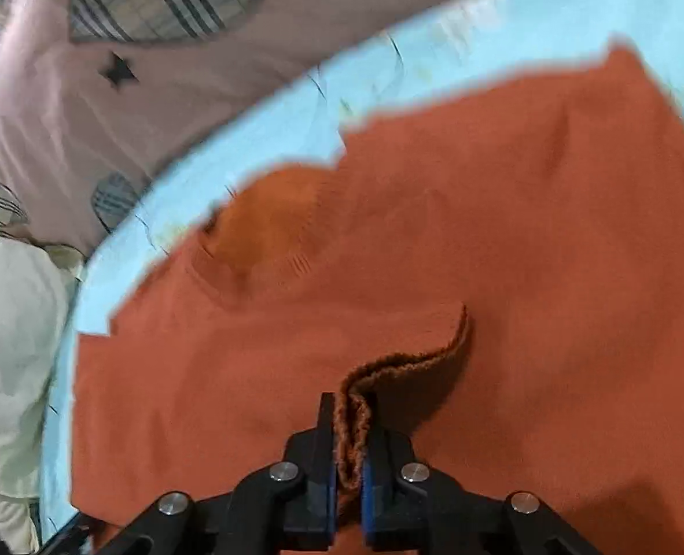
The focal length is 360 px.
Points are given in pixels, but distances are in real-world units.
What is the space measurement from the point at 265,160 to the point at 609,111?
24.5cm

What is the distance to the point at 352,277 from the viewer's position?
0.166m

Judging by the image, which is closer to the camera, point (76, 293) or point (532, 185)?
point (532, 185)

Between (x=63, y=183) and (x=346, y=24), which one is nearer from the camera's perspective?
(x=346, y=24)

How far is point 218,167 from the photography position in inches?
12.43

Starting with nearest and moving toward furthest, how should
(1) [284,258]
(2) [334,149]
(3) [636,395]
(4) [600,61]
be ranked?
(3) [636,395], (4) [600,61], (1) [284,258], (2) [334,149]

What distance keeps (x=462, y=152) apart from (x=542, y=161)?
0.037 meters

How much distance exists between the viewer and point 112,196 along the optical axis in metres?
0.420

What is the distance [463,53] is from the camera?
0.669 ft

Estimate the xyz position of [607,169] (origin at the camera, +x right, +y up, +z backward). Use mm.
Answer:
(103, 46, -107)

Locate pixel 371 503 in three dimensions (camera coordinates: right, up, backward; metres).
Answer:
(0.006, -0.049, -0.066)

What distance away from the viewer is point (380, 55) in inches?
9.73

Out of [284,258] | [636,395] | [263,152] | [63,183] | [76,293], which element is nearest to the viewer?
[636,395]

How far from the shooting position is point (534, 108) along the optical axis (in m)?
0.130

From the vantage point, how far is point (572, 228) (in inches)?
4.41

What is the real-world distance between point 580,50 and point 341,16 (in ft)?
0.641

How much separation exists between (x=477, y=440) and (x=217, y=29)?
0.352 metres

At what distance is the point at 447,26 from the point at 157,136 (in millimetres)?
314

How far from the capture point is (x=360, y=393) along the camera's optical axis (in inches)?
4.18

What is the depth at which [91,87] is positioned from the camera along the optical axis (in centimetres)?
27.0

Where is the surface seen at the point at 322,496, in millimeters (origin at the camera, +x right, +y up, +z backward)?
(-4, -48, -67)

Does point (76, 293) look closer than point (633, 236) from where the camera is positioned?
No

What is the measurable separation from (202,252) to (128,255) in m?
0.217
